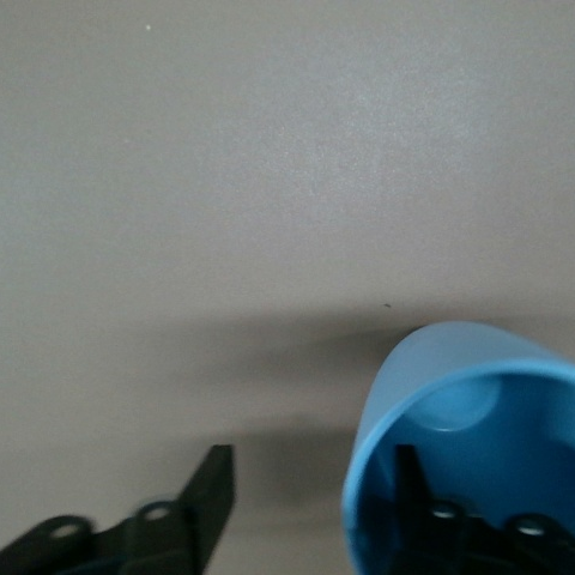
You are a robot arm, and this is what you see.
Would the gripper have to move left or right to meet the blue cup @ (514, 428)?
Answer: right
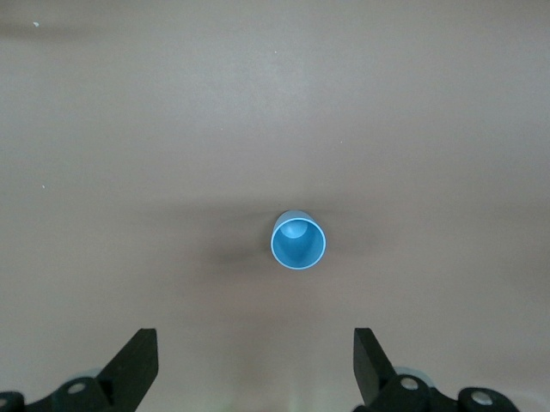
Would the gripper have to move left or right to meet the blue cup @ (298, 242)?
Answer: right
